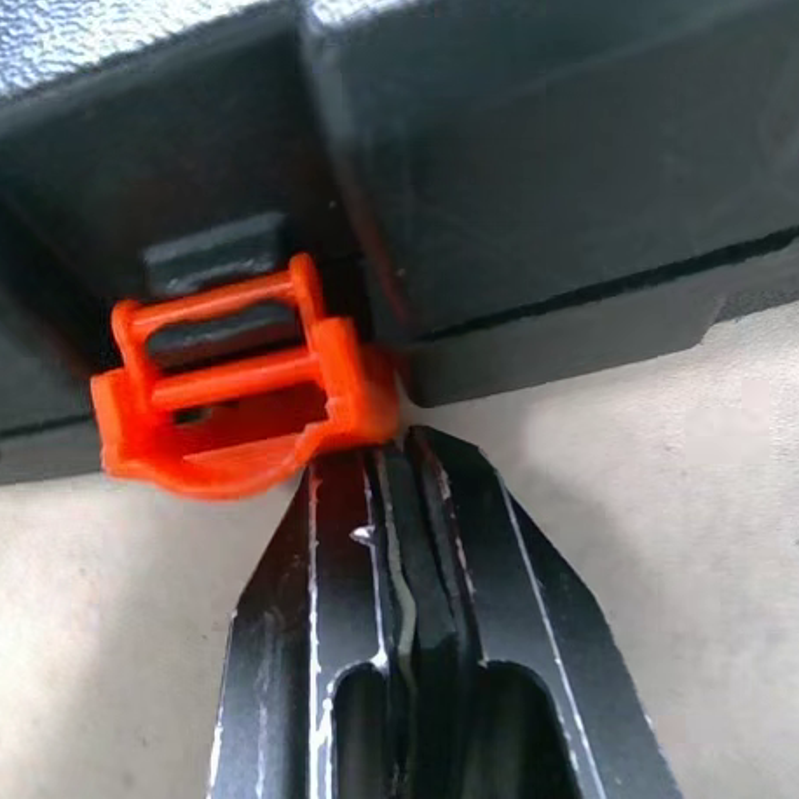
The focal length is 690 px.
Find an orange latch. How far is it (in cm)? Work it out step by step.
Location: (281, 407)
Endpoints: (213, 289), (265, 487)
Size in pixels = sqrt((265 - 213)^2 + (487 - 289)^2) = 205 px
Physical size: about 2.1 cm
Distance from the camera = focal length * physical size / size in pixels = 690 * 2.1 / 205 = 7.1 cm
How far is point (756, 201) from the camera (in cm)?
6.3
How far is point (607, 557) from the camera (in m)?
0.08
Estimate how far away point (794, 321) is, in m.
0.09
